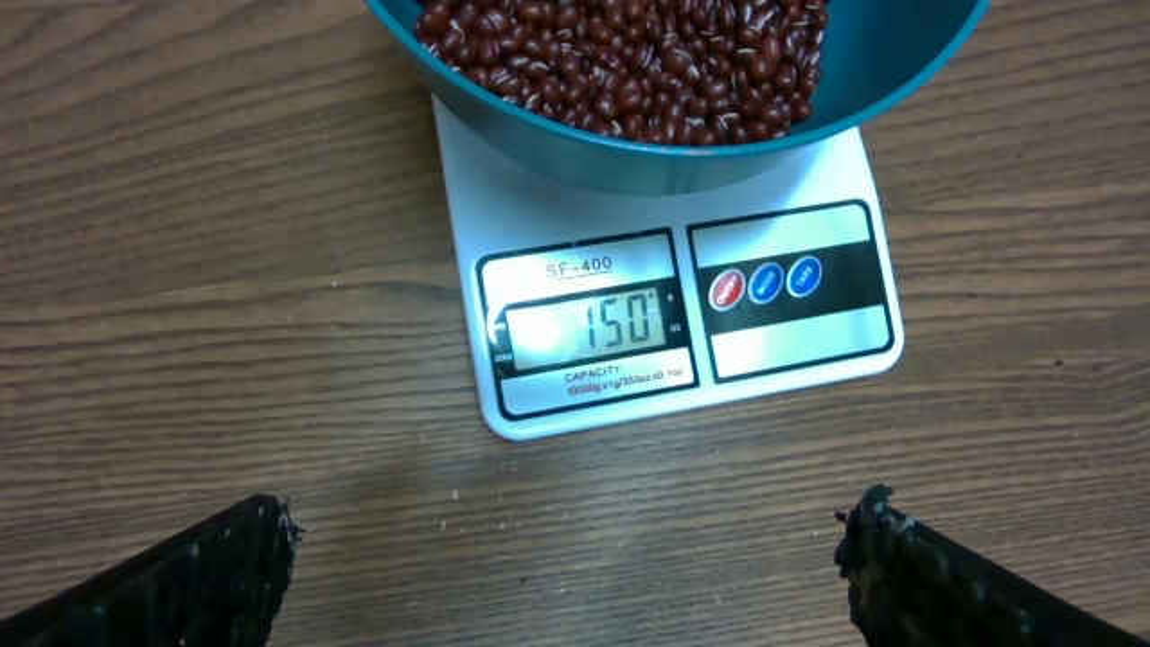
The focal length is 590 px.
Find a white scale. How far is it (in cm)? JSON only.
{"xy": [656, 306], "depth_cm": 20.0}
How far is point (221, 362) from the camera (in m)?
0.204
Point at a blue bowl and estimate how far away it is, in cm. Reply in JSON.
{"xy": [892, 42], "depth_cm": 15.8}
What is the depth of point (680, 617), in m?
0.200
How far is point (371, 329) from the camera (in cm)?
21.0
